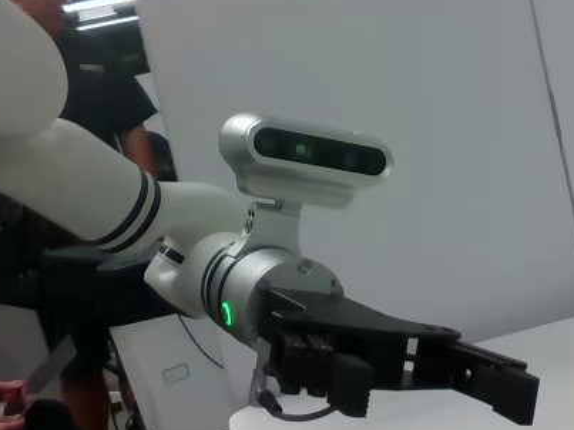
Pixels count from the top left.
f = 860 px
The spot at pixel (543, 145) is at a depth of 922mm.
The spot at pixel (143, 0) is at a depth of 874mm.
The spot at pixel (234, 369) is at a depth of 918mm.
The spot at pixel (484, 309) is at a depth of 936mm.
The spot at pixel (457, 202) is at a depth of 923mm.
